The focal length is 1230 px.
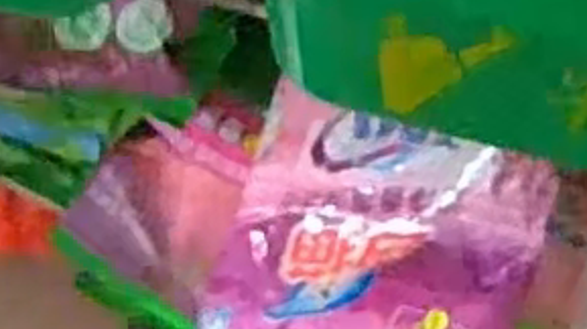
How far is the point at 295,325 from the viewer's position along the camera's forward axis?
54.7 cm

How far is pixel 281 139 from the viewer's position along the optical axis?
0.627 metres

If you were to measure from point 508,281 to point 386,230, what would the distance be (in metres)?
0.071

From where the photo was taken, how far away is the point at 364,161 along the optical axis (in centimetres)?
60.1

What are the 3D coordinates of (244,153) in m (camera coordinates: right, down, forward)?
(-0.026, -0.006, 0.662)

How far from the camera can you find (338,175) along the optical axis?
0.604 metres

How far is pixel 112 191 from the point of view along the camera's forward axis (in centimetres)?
67.4

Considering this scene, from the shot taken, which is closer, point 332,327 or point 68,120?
point 332,327

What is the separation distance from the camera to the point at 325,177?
0.606 metres

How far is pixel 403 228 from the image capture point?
582 millimetres

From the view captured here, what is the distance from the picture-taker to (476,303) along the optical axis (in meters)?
0.532

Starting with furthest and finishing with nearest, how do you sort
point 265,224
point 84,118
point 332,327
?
point 84,118 → point 265,224 → point 332,327

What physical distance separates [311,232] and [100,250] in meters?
0.139

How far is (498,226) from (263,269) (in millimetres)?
125

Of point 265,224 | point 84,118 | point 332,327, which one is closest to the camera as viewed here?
point 332,327

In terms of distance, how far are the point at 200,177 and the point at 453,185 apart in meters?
0.151

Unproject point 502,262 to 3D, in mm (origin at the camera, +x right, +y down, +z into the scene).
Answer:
(91, 43, 540)

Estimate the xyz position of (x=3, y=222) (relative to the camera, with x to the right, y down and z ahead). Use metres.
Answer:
(-0.184, 0.037, 0.774)

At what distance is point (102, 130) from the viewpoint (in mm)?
675

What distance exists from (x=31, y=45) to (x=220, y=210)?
0.130 metres

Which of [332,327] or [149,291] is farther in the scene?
[149,291]

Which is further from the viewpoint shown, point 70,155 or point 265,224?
point 70,155

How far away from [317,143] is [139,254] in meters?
0.123
